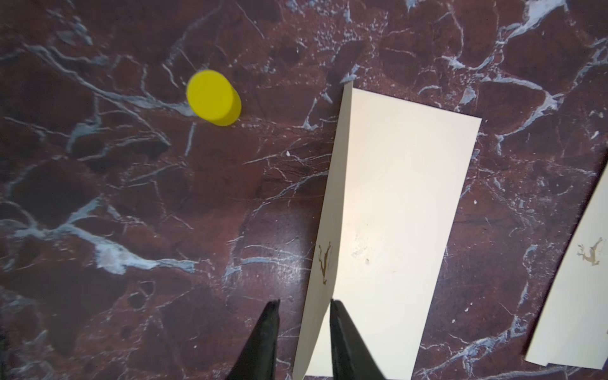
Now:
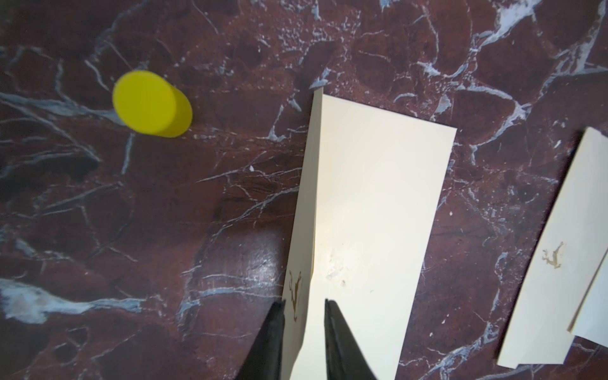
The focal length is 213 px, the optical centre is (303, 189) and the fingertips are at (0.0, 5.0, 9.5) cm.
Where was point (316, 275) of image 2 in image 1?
[343, 251]
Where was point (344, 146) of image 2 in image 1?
[371, 135]
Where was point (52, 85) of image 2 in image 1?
[138, 84]
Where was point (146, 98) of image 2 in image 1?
[211, 92]
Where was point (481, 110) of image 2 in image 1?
[508, 101]
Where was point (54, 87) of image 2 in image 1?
[140, 86]
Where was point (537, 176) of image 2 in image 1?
[571, 168]
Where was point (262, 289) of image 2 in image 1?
[294, 261]
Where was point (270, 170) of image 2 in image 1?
[304, 155]
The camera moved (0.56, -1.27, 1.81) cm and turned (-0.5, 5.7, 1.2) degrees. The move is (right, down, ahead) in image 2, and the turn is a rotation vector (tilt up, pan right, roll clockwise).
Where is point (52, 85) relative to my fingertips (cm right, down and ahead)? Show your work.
In image 1: (138, 84)
Lens distortion: small
Without the rotation = (138, 84) rotated by (0.5, -5.7, -1.2) degrees = (98, 76)
Parallax in x = 98 − 52 = 46 px
Pixels from centre = 98 − 303 = -205 px
Depth = (focal length × move right − pixels from centre × move ahead) ÷ parallax = (213 × 0.56 − (-205) × 1.81) ÷ 46 = (119.28 − (-371.05)) ÷ 46 = 490.33 ÷ 46 = 10.7 cm
Right of the camera ≈ -12.6 cm
Down from the camera ≈ -4.9 cm
From the fingertips = (right, down, depth) − fingertips = (-12.6, -4.9, 10.7) − (0.0, 5.0, 9.5) = (-12.6, -9.9, 1.2) cm
Between the fingers? no
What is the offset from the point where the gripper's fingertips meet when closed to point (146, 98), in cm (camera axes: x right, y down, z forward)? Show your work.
In image 1: (211, 92)
Lens distortion: small
Without the rotation = (211, 92) rotated by (0.5, -5.7, -1.2) degrees = (182, 87)
Parallax in x = 182 − 146 = 36 px
Pixels from centre = 182 − 303 = -121 px
Depth = (focal length × move right − pixels from centre × move ahead) ÷ parallax = (213 × 0.56 − (-121) × 1.81) ÷ 36 = (119.28 − (-219.01)) ÷ 36 = 338.29 ÷ 36 = 9.4 cm
Right of the camera ≈ -6.9 cm
Down from the camera ≈ -3.7 cm
From the fingertips = (right, down, depth) − fingertips = (-6.9, -3.7, 9.4) − (0.0, 5.0, 9.5) = (-6.9, -8.7, -0.1) cm
Between the fingers? no
